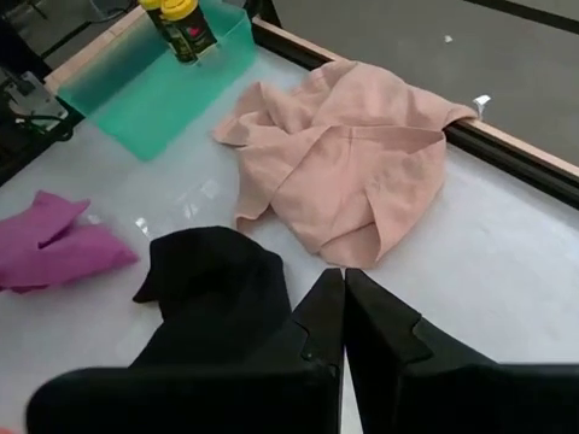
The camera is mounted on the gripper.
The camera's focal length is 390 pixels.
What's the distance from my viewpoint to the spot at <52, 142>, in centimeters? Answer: Roughly 63.9 centimeters from the viewpoint.
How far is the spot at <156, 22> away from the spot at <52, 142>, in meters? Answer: It comes to 0.264 meters.
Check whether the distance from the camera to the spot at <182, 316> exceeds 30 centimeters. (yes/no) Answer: yes
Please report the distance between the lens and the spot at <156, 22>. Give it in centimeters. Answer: It's roughly 54.2 centimeters from the lens.
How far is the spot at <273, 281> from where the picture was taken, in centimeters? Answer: It's 35.9 centimeters away.
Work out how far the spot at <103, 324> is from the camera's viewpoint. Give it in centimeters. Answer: It's 44.5 centimeters away.
